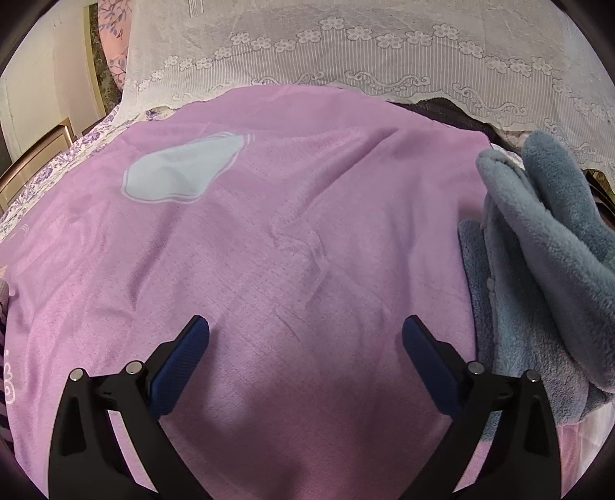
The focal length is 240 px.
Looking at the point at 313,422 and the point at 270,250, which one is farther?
the point at 270,250

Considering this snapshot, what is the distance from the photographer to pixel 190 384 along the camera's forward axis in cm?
9.5

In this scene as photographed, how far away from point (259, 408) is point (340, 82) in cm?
55.5

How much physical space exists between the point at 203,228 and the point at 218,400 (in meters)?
0.121

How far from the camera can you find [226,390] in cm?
9.4

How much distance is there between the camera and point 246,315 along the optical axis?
0.396 feet

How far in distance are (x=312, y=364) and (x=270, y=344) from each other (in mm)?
23

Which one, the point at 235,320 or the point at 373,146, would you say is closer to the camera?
the point at 235,320

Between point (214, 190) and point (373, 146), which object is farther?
point (373, 146)

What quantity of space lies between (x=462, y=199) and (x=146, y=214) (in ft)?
1.031

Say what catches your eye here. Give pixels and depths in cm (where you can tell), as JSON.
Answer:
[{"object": "wide pink bedspread", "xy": [292, 239], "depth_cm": 14.8}, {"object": "bare purple bedsheet", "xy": [269, 239], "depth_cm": 15.2}, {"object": "fluffy grey-blue fleece garment", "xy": [538, 269]}]

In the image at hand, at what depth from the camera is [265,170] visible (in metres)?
0.196

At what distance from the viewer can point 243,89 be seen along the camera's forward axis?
40.7 centimetres

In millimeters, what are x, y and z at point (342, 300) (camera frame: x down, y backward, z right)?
(26, -125, 20)

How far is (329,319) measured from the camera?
0.117 meters

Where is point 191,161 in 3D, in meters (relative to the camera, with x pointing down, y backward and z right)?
(-0.099, -0.221, -0.122)

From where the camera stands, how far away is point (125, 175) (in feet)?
0.704

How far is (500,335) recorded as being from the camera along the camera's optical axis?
0.101m
